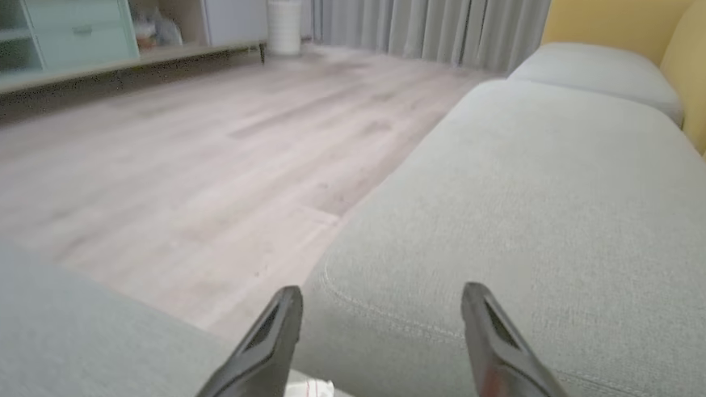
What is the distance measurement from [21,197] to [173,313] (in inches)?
30.00

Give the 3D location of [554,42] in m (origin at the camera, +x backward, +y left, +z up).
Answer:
(-2.149, -1.053, 0.809)

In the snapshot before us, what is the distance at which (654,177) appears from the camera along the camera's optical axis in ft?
1.943

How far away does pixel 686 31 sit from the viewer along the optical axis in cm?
167.4

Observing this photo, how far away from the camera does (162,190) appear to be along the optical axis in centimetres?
127.1

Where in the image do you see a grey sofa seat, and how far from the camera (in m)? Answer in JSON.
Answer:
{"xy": [545, 209], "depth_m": 0.482}

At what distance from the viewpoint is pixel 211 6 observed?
241.4cm

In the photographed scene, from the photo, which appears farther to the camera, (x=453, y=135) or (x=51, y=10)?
(x=51, y=10)

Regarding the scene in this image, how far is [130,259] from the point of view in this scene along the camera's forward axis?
0.964 m

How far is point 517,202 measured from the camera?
1.627 feet

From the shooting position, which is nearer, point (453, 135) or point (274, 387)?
point (274, 387)

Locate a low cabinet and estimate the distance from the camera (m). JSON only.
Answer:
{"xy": [21, 39], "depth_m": 1.714}

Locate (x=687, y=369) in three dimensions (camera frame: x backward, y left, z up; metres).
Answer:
(-0.289, -0.278, -0.138)

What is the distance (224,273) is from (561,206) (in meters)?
0.729

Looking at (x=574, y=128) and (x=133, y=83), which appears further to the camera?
(x=133, y=83)

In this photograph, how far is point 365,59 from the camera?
10.857 feet

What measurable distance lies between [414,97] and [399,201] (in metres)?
1.986

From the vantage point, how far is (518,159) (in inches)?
24.26

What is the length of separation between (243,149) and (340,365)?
1.318 m
